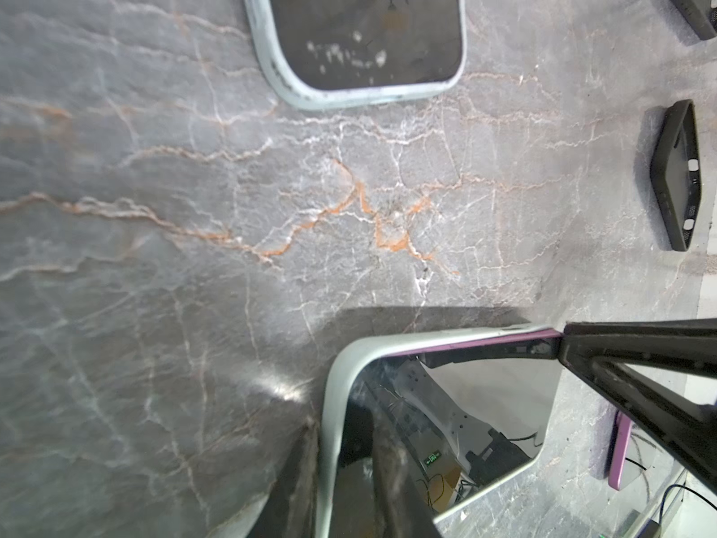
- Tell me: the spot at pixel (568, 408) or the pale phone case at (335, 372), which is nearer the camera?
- The pale phone case at (335, 372), I think.
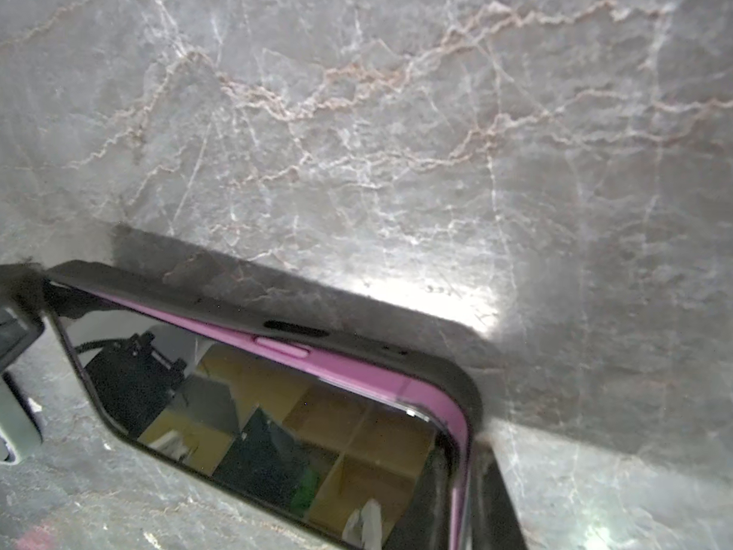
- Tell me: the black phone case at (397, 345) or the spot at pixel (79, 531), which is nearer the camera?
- The black phone case at (397, 345), I think.
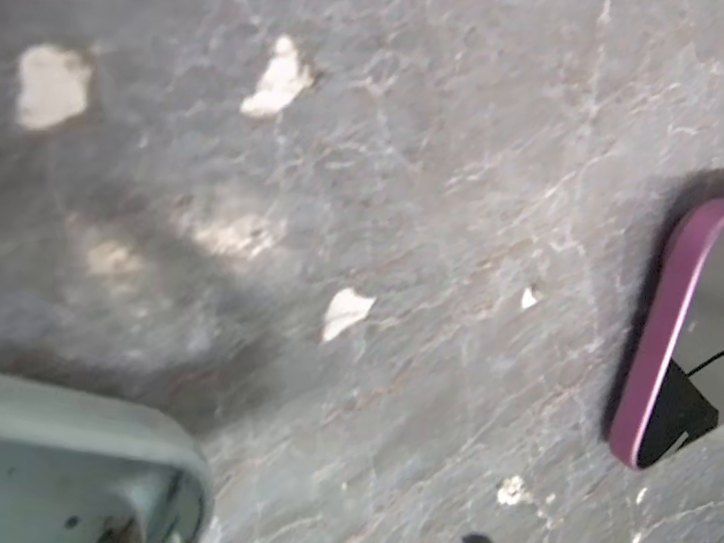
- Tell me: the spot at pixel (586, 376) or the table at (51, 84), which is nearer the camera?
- The table at (51, 84), I think.
